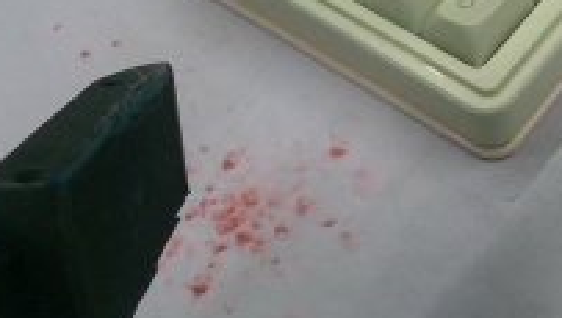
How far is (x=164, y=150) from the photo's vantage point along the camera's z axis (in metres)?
0.102

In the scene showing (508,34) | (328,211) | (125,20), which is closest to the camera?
(508,34)

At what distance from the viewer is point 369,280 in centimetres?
14.2

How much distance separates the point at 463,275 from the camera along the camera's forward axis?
13.4cm

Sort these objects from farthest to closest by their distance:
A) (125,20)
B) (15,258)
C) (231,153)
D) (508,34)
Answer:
(125,20) → (231,153) → (508,34) → (15,258)

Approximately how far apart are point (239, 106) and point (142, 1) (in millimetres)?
71

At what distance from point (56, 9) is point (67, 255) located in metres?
0.192

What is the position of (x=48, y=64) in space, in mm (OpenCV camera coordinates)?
(-82, -34, 229)

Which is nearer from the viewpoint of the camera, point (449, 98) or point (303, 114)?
point (449, 98)

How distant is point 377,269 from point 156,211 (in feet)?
0.212

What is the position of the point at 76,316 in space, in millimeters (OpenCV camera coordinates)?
(-25, 19, 79)

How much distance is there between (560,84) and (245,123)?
8.9 centimetres

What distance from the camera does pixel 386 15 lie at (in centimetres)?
14.9

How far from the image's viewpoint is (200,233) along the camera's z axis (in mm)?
168

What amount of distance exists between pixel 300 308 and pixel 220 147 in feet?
0.185

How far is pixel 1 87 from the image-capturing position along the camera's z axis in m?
0.233

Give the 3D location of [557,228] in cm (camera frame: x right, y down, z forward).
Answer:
(6.3, 1.6, 13.0)

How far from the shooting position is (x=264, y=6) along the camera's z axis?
185mm

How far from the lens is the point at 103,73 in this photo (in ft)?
0.708

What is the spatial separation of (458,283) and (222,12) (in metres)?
0.124

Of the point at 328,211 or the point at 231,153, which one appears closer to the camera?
the point at 328,211

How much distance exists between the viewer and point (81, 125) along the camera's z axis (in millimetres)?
87
